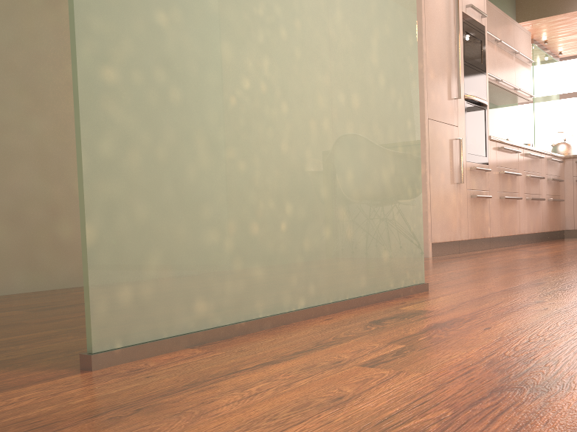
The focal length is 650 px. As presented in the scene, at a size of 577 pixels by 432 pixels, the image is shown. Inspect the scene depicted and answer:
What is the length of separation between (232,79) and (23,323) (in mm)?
887

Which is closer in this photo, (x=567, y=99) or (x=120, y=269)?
(x=120, y=269)

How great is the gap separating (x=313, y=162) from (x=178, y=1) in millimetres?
524

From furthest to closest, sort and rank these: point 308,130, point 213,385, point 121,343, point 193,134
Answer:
point 308,130, point 193,134, point 121,343, point 213,385

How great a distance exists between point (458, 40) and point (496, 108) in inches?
119

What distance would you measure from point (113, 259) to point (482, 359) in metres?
0.65

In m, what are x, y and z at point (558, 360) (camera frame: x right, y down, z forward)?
(0.43, 0.23, 1.01)

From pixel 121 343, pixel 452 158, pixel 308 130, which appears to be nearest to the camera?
pixel 121 343

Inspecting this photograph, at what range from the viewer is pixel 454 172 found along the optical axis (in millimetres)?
4553

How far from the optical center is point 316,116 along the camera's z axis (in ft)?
5.49

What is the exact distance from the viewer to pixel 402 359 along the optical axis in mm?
1074

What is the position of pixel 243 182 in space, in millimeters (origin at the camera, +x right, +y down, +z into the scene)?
(-97, -73, 1437)

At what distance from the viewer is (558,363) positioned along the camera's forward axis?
993mm

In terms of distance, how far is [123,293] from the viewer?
116cm

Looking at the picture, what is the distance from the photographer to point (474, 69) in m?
4.91

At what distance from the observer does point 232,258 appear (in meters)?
1.40

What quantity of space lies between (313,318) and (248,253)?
289 mm

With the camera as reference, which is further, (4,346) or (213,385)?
(4,346)

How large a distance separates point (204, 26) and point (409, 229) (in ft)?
3.26

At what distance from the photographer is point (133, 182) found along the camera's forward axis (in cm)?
120

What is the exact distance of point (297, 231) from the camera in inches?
62.5

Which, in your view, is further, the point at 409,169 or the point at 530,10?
the point at 530,10

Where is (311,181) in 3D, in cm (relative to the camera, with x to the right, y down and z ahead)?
(6, -9, 164)
